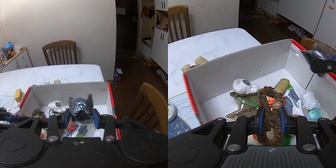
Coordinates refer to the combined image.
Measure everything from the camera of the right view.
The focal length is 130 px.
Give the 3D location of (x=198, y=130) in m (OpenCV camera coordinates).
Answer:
(-0.039, 0.033, 0.081)

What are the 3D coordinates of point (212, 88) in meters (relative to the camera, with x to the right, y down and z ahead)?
(-0.093, 0.012, 0.295)

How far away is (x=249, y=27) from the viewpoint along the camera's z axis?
2.168 metres

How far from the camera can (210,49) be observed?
44.9cm

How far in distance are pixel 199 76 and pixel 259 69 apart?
0.523 ft

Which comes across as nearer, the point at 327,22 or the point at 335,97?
the point at 335,97

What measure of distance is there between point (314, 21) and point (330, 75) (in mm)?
1878

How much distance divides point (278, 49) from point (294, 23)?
7.615 feet

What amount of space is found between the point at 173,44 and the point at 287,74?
1.599 feet

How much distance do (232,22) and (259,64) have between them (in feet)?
3.742

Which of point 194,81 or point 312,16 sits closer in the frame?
point 194,81

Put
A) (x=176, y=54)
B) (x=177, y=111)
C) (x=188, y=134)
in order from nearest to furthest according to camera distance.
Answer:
1. (x=188, y=134)
2. (x=177, y=111)
3. (x=176, y=54)

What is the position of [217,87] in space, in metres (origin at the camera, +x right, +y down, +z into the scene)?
(-0.083, 0.009, 0.300)

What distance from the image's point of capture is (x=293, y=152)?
0.183 ft

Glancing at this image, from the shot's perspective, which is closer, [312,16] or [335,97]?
[335,97]

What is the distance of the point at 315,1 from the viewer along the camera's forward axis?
1472mm

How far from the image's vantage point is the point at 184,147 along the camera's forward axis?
5.9 cm

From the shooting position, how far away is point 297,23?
199.8 centimetres

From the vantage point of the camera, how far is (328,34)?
5.046 ft

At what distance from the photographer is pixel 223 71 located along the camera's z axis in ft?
0.915

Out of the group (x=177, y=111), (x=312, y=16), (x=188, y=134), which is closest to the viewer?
(x=188, y=134)

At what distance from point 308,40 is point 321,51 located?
402mm

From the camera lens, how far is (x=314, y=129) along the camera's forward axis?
0.283ft
